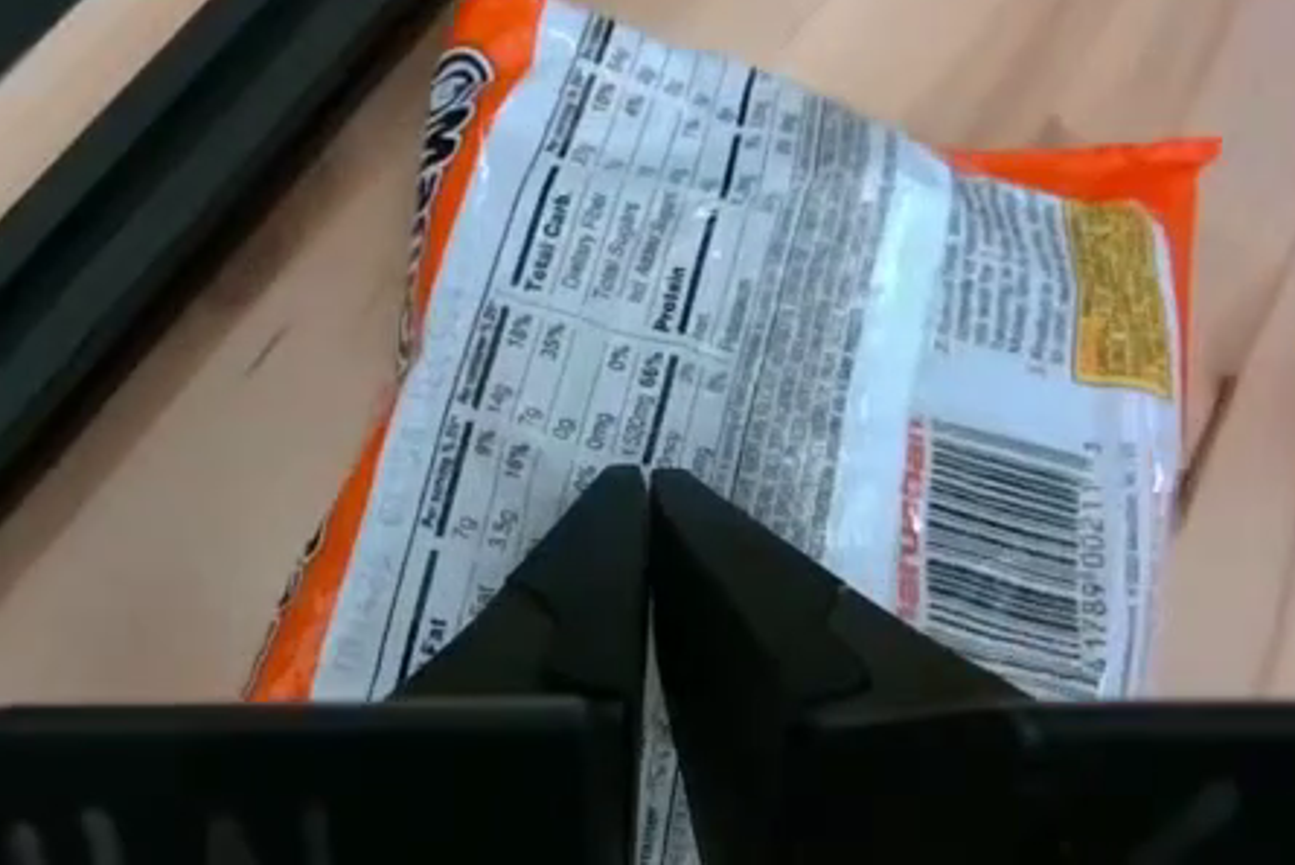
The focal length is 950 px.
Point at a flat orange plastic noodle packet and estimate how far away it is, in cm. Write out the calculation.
Position in the image: (781, 342)
Edges: (415, 347), (1169, 520)
Apparent size = √((1169 − 415)² + (520 − 347)²) = 774 px
True size ≈ 9.0 cm
Distance from the camera = focal length × true size ÷ apparent size = 950 × 9.0 ÷ 774 = 11.0 cm
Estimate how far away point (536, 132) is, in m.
0.116
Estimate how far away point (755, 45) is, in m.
0.143
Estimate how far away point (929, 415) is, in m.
0.109
